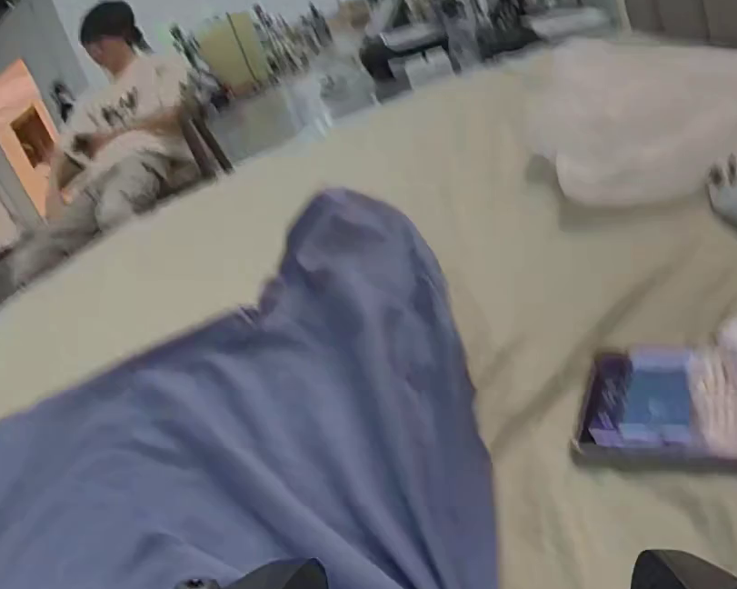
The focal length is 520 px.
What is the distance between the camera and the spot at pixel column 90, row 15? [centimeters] Around 155.7 centimeters.
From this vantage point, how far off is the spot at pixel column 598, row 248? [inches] I'd say 14.4 inches.
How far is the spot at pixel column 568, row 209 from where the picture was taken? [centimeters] About 42.6 centimeters from the camera.
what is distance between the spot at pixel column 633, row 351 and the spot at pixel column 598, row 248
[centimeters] Straight line: 12.2 centimeters.
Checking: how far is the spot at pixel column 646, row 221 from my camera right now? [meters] Maybe 0.368 meters.
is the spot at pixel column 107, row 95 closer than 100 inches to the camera Yes.
